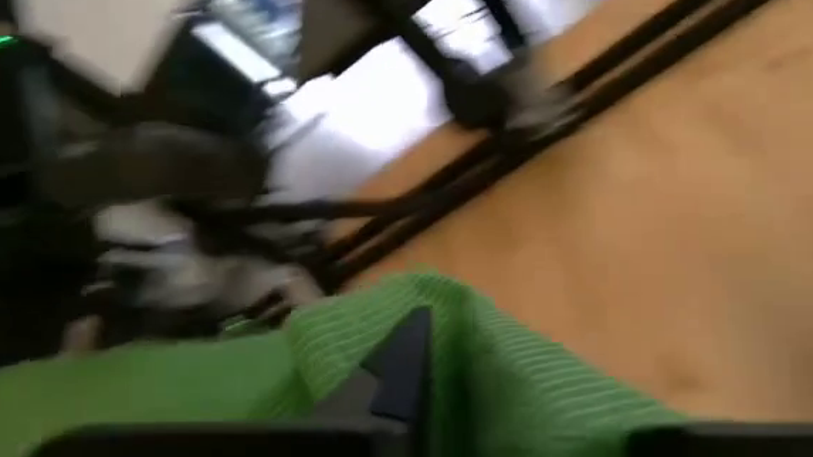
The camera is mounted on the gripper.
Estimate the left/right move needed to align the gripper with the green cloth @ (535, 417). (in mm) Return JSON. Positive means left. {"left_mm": -7}
